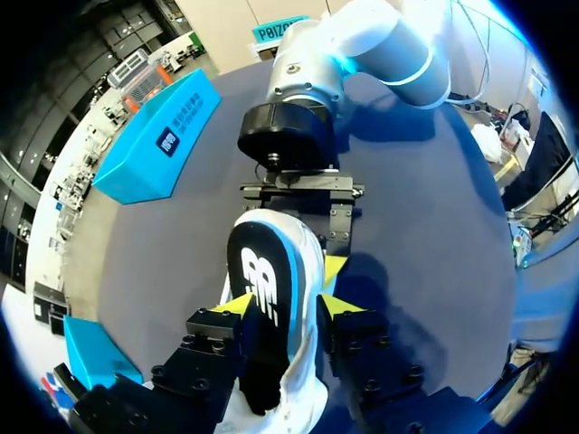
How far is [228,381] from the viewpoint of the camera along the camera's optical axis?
0.156 ft

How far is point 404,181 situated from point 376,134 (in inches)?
4.01

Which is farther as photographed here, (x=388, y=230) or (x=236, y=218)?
(x=236, y=218)

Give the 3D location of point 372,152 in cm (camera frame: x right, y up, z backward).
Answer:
(13.0, 10.7, -26.2)

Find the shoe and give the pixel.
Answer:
[272,298]

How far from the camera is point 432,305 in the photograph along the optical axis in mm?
159

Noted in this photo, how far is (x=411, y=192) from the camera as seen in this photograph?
0.22 m

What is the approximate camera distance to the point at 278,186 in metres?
0.18

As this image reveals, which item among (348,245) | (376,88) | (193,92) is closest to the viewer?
(348,245)

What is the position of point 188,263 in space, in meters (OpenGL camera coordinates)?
(-0.162, -0.069, -0.277)

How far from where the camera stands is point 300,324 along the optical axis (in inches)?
4.21

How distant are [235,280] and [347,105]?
1.223 ft

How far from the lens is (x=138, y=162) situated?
271mm

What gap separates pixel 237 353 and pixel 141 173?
37.0cm

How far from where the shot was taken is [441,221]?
0.629 ft

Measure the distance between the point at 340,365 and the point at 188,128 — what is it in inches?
20.18

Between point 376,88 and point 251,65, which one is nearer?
point 376,88

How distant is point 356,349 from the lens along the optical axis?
0.202 feet
